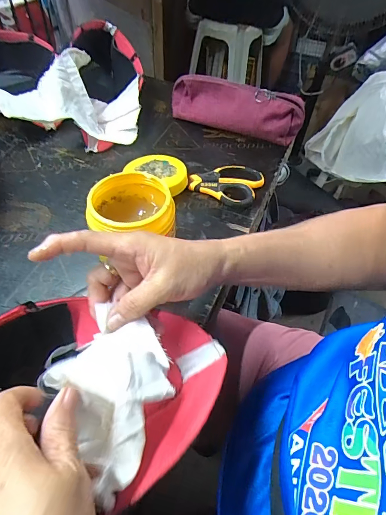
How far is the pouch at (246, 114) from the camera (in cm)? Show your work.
Edges: (172, 92), (302, 124)
Real size ≈ 22.8 cm
Apparent size = √((302 − 172)² + (124 − 92)²) = 134 px
Focal length ≈ 340 px
Depth = focal length × real size ÷ apparent size = 340 × 22.8 ÷ 134 = 57.9 cm
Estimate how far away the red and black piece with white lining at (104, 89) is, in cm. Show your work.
Edges: (89, 21), (125, 145)
Real size ≈ 22.2 cm
Apparent size = √((125 − 89)² + (145 − 21)²) = 129 px
Depth = focal length × real size ÷ apparent size = 340 × 22.2 ÷ 129 = 58.5 cm
